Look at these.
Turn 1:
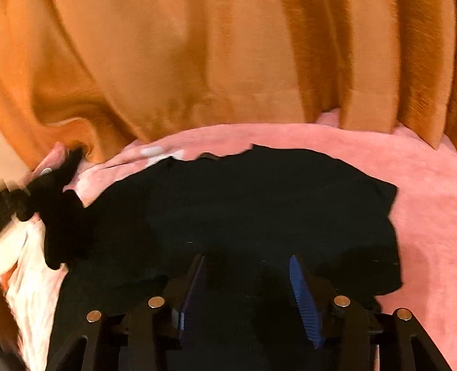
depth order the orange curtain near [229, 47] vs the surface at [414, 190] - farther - the orange curtain near [229, 47]
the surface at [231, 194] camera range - 25.5 cm
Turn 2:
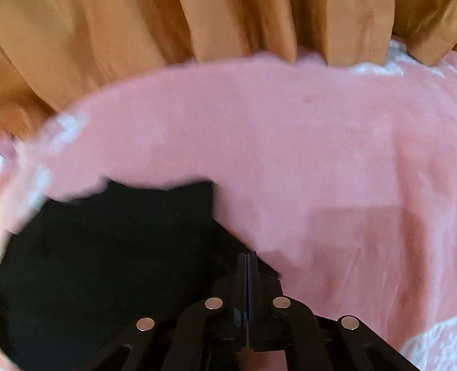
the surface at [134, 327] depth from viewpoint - 6.2 cm
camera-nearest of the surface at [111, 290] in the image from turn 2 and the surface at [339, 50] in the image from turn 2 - the surface at [111, 290] in the image from turn 2
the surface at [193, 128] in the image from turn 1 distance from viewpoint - 36.1 cm
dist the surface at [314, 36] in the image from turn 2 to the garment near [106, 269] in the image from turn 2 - 43.6 cm
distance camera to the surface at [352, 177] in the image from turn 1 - 21.3 cm
